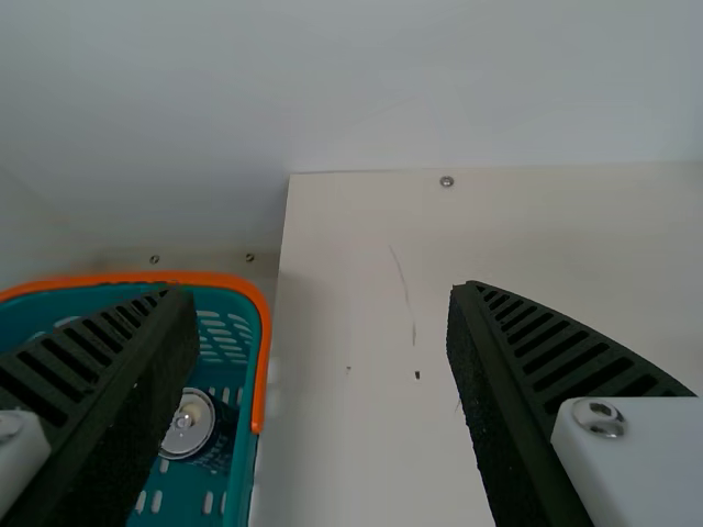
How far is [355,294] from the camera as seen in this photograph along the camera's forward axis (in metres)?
0.395

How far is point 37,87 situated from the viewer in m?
0.382

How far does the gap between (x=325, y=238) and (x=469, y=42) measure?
0.700ft

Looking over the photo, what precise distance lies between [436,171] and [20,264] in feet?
1.587

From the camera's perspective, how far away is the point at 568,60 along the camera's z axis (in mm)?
351

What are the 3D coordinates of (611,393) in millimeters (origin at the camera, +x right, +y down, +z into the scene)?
(47, 25, 76)

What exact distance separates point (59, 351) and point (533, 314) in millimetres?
103

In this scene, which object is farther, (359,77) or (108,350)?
(359,77)

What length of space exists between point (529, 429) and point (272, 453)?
30.3cm

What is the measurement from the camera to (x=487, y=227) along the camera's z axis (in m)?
0.419

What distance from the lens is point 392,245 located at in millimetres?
417

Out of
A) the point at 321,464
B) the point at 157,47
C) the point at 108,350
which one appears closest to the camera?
the point at 108,350

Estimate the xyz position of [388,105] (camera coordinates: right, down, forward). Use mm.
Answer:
(34, -139, 393)

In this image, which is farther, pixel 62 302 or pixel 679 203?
pixel 679 203

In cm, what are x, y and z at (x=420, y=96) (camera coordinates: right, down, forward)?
(6.2, -14.4, 38.3)

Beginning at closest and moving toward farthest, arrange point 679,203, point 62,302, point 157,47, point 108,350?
point 108,350 < point 157,47 < point 62,302 < point 679,203

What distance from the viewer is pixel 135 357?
87 millimetres

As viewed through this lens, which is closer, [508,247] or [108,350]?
[108,350]

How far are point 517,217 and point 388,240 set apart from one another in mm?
130

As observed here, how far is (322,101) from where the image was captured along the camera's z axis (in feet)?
1.283

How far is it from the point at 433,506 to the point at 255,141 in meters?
0.358

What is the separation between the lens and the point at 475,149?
1.432 ft

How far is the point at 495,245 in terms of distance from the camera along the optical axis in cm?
40.8
